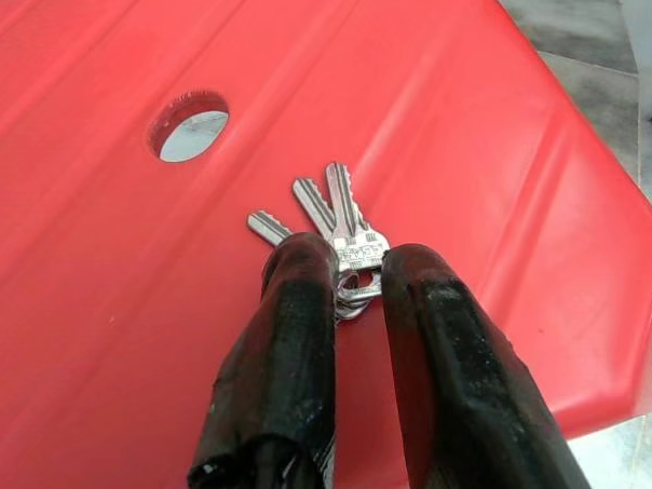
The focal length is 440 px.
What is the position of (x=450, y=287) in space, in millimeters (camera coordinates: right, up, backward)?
(20, -7, -72)

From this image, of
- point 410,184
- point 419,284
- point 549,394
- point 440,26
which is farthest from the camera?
point 440,26

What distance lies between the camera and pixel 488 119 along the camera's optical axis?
0.443ft

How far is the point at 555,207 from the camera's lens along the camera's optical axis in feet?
0.398

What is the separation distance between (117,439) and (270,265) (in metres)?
0.059

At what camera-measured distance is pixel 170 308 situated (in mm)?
121

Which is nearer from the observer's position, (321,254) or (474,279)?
(321,254)

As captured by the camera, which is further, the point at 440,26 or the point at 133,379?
the point at 440,26

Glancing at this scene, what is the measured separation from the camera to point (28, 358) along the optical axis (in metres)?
0.120

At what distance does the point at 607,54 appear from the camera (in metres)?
0.695

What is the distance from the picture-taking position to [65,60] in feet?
0.592

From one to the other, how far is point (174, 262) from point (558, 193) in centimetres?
11.3

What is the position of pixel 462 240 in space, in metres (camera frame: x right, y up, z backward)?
(0.037, 0.001, -0.119)

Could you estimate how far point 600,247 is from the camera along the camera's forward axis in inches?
4.56

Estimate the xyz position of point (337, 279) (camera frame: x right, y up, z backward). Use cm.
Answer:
(0.3, -0.9, -11.3)

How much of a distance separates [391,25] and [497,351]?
0.137 meters

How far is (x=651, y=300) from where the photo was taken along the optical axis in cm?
10.9

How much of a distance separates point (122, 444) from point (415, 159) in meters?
0.110

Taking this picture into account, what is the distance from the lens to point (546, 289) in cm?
11.3

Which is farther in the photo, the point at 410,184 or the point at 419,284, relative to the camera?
the point at 410,184

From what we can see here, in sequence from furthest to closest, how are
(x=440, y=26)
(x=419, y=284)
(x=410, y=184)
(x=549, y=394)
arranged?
(x=440, y=26) > (x=410, y=184) > (x=549, y=394) > (x=419, y=284)

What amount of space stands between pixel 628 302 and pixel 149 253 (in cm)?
13.3
